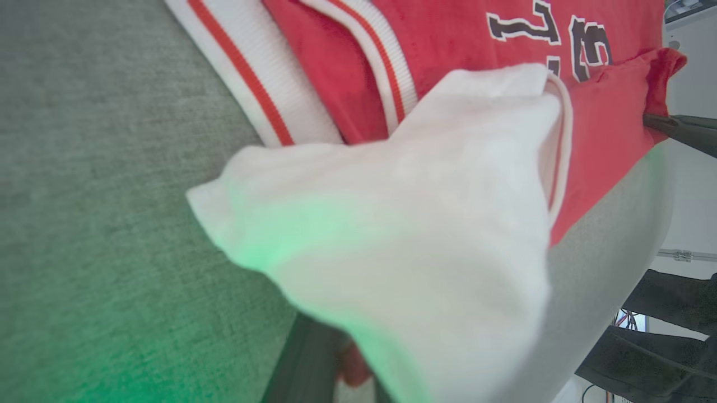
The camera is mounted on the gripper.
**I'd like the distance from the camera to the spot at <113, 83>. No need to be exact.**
around 7 centimeters

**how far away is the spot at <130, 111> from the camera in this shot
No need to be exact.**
around 7 centimeters

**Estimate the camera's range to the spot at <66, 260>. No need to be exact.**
around 6 centimeters

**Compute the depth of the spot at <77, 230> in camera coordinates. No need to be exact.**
around 6 centimeters

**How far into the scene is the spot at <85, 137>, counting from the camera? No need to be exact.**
around 6 centimeters

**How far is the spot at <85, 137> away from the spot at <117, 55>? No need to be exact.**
around 2 centimeters

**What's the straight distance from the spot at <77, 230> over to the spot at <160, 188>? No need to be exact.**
around 2 centimeters

